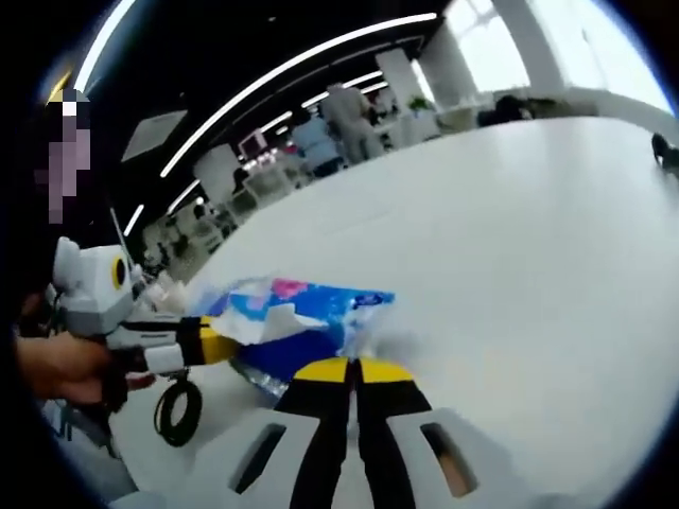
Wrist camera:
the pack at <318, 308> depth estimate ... 158 millimetres
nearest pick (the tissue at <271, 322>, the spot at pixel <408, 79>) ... The tissue at <271, 322>
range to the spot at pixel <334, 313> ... 149 millimetres
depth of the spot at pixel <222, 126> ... 4156 millimetres
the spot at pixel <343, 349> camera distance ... 124 millimetres
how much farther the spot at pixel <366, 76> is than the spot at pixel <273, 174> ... 1797 millimetres
